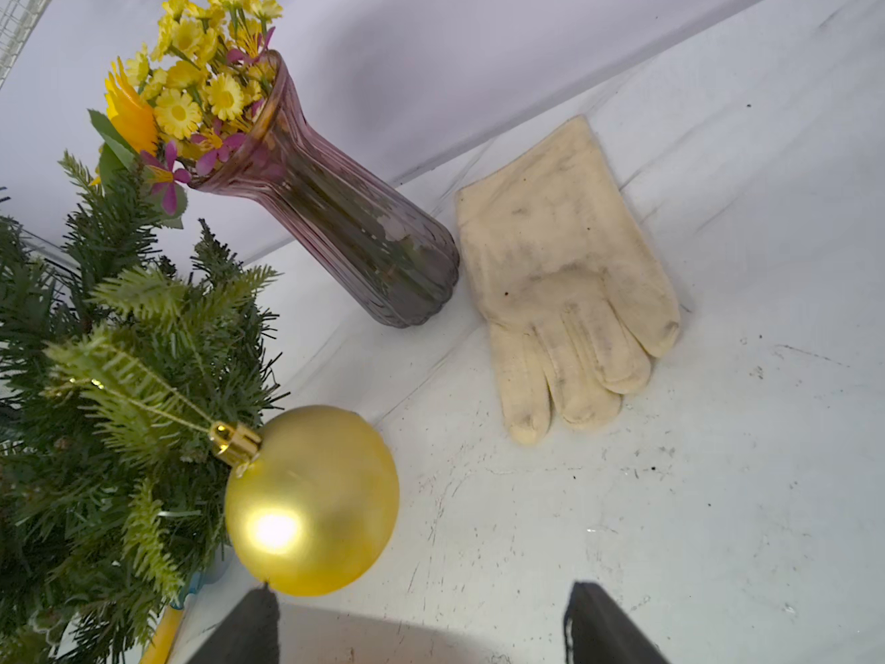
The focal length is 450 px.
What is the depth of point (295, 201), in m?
0.318
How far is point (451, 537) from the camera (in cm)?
33.2
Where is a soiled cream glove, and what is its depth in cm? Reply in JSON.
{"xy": [575, 299], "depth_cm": 33.0}
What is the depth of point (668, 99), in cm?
35.6
